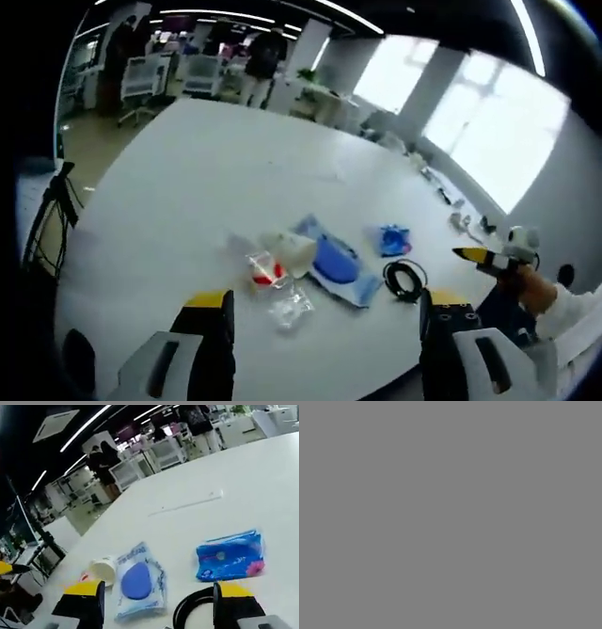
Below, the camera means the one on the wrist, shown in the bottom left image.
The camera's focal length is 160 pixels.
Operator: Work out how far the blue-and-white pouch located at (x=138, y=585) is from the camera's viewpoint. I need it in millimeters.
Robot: 330 millimeters
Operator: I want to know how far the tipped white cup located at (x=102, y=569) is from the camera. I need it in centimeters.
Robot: 36.8 centimeters
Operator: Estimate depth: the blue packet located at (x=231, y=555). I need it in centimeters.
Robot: 26.7 centimeters
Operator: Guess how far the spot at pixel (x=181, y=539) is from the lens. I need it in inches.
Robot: 16.1 inches
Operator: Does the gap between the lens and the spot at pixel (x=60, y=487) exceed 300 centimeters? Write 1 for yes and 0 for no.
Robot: 1
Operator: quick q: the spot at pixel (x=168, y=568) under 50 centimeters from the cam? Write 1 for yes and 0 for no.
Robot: 1
